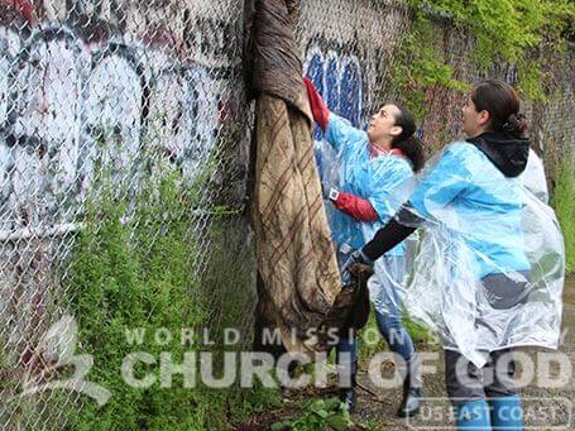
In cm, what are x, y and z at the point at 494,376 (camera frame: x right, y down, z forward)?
(91, 70, 443)

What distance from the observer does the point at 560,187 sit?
11.2 metres

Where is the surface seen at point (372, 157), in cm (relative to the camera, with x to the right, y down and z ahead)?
(47, -32, 560)

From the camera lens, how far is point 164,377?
14.9ft

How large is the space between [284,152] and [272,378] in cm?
133

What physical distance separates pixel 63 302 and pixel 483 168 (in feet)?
6.20

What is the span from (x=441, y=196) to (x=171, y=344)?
4.54ft

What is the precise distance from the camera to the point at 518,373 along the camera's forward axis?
21.4 ft

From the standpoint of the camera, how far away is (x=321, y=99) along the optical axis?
5867 millimetres

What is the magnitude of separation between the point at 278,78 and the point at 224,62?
33cm

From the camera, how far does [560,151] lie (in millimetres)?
11411

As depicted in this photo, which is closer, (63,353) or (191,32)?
(63,353)

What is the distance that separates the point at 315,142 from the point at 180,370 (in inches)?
64.4

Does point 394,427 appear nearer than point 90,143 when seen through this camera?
No

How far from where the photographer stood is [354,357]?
5.52 m

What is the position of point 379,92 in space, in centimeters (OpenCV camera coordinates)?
(64, -85, 699)

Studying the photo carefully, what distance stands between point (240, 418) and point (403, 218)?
1.59m

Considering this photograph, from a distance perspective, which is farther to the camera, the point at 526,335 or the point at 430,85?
the point at 430,85

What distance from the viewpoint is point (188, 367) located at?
4.78 metres

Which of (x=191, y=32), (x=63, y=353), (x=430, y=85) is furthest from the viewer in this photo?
(x=430, y=85)

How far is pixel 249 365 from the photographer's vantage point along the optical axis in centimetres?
543

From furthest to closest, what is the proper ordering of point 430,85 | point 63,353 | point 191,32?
point 430,85 > point 191,32 > point 63,353

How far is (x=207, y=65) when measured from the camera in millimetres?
5136
